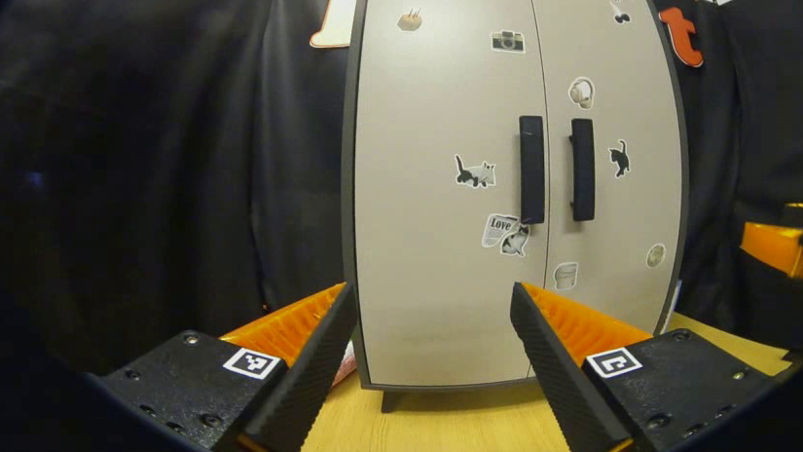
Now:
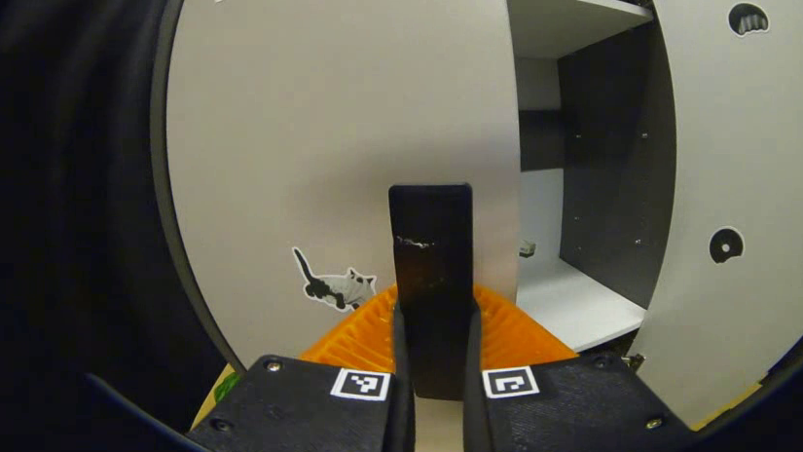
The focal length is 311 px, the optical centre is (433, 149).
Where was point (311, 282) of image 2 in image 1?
[459, 176]
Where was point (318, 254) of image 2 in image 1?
[467, 157]
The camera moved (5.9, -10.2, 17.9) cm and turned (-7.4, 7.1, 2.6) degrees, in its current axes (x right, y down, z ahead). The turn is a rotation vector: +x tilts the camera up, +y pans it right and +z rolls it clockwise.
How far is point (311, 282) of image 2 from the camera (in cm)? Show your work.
In image 1: (459, 176)
Lens distortion: too large to triangulate
Depth by eye ≈ 16.0 cm
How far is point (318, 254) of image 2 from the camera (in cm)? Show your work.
In image 1: (467, 157)
Lens distortion: too large to triangulate
Depth by eye ≈ 15.8 cm
